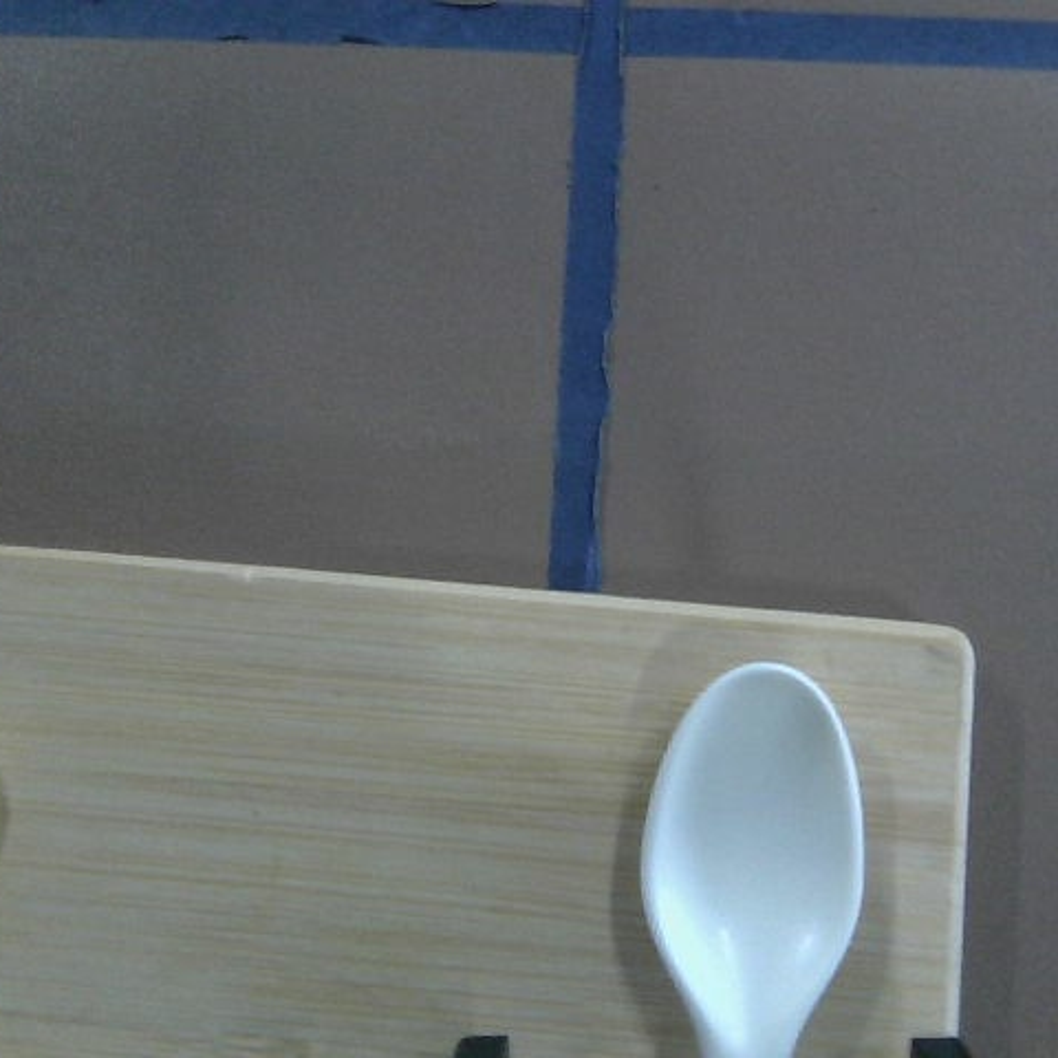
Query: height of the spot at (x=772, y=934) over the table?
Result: Approximately 0.03 metres
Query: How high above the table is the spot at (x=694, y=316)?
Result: Approximately 0.00 metres
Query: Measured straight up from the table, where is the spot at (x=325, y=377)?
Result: Approximately 0.00 metres
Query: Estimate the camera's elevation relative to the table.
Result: Approximately 0.19 metres
